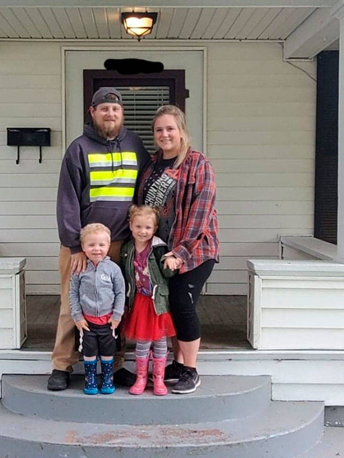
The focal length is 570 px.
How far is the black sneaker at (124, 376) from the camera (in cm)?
302.0
